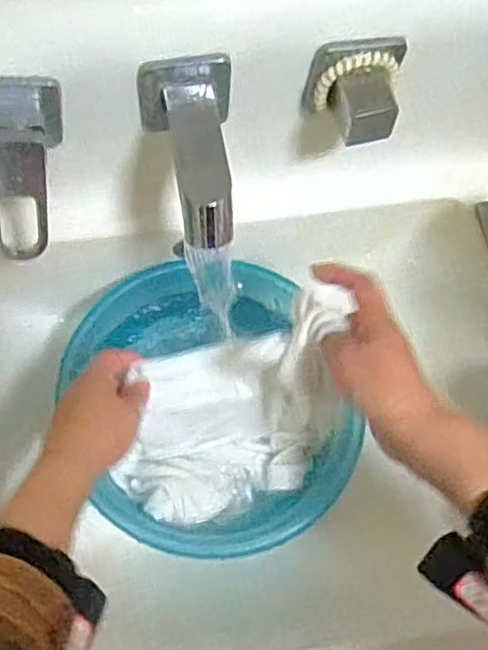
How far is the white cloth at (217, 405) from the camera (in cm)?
50.5
